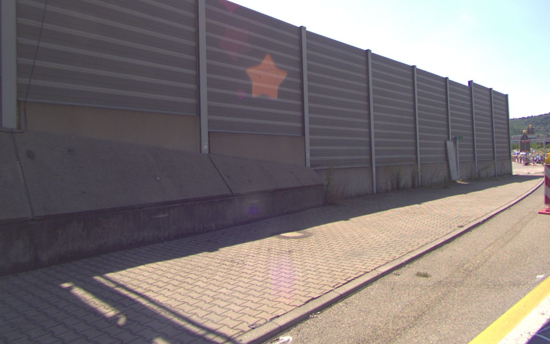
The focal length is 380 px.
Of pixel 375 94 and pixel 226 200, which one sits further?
pixel 375 94

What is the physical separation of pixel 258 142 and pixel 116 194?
4708mm

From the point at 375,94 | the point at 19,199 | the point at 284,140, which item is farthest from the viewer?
the point at 375,94

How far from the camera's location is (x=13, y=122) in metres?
5.77

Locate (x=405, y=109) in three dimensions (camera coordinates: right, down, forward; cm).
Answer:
(566, -266, 1675)

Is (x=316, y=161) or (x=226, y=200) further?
(x=316, y=161)

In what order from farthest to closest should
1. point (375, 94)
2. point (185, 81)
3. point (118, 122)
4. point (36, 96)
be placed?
point (375, 94)
point (185, 81)
point (118, 122)
point (36, 96)

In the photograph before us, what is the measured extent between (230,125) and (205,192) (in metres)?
2.49

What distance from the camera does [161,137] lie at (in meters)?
7.85

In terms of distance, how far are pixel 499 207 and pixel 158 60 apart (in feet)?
31.1

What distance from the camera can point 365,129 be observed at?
47.1 ft

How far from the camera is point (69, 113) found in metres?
6.44

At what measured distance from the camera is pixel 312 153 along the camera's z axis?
1200 cm

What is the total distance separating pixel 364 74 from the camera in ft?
46.9

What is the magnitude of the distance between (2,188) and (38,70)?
2307 millimetres

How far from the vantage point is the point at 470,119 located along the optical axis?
898 inches

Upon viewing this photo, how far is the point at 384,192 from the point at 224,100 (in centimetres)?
800

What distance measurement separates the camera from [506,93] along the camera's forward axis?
28.5 metres

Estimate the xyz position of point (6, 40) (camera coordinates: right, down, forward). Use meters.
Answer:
(-4.39, -2.06, 5.70)

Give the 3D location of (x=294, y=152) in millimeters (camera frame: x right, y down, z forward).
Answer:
(564, -557, 11188)

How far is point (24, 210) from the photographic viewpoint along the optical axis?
4.83 meters

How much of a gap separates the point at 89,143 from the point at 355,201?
319 inches

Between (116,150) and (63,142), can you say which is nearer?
(63,142)
